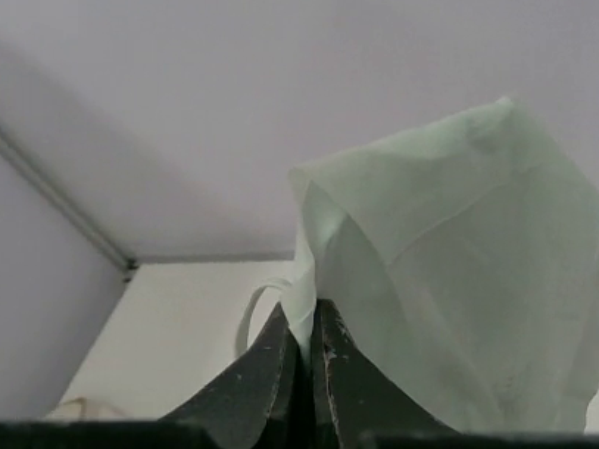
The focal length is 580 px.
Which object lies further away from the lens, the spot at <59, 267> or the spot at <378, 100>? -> spot at <59, 267>
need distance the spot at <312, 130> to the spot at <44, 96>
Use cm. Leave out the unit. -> 40.8
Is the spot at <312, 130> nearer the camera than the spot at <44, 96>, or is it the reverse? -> spot at <312, 130>
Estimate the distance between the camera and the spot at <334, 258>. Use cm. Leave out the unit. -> 14.7
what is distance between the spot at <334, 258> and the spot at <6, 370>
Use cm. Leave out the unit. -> 95.6
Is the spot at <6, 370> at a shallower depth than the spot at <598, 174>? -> no
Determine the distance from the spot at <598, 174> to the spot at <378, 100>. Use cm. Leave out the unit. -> 25.7
